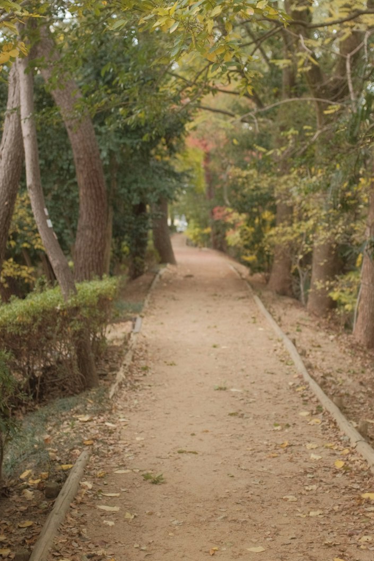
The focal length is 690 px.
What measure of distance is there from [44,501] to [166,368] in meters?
5.03

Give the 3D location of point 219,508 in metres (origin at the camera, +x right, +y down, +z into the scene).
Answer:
(0.25, 1.73, 5.35)

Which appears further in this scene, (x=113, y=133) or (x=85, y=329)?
(x=113, y=133)

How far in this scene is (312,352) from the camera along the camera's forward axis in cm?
1137

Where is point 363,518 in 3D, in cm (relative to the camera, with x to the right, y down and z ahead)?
(127, 171, 501)

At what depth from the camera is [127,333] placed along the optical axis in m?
12.7

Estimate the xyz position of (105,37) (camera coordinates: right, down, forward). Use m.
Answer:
(-1.44, -4.30, 12.19)

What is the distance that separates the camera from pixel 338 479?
19.2 ft

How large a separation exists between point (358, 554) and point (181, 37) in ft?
11.4

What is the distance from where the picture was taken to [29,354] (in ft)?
26.1

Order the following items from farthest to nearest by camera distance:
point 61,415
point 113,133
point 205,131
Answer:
point 205,131 > point 113,133 > point 61,415

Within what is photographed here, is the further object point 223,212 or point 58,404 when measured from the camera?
point 223,212

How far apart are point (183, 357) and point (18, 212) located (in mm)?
5459

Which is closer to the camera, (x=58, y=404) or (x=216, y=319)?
(x=58, y=404)

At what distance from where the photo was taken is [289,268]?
1950 centimetres

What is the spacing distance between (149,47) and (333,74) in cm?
652

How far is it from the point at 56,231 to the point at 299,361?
9156 mm

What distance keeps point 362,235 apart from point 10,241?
7742 millimetres

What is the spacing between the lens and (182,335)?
13.1 m

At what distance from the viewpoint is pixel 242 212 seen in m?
22.3

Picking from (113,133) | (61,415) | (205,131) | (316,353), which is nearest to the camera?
(61,415)

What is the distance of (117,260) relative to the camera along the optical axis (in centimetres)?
2031

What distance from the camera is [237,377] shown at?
9769mm
